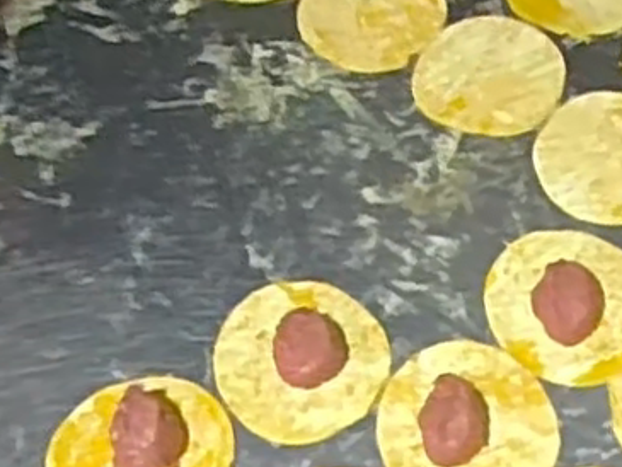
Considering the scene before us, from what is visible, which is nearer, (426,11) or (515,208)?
(515,208)

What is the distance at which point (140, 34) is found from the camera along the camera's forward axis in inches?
26.58

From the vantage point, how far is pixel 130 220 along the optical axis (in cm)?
60.7

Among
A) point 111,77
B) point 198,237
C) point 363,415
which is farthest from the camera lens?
point 111,77

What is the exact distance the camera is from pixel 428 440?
1.683ft

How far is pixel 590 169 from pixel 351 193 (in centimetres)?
12.6

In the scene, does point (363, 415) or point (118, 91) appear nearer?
point (363, 415)

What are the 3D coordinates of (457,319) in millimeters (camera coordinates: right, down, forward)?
(72, 42, 559)

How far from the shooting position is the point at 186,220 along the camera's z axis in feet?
1.976

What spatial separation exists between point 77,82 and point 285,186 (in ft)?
0.475

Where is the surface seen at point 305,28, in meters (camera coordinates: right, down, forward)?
(-0.003, -0.120, 0.671)

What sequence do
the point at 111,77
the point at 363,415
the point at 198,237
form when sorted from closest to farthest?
the point at 363,415 → the point at 198,237 → the point at 111,77

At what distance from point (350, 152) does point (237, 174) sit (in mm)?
61

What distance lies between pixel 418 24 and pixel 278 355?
0.231 meters

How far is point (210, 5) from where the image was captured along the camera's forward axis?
683mm

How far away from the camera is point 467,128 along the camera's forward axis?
0.621 meters

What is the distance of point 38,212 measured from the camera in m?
0.615

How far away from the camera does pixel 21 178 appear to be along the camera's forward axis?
0.628 metres

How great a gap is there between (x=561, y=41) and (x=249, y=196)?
0.660ft

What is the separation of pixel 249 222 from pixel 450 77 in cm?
14.5

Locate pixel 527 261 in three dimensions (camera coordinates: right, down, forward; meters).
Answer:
(0.109, 0.014, 0.571)

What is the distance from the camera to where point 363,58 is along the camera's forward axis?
0.656 meters
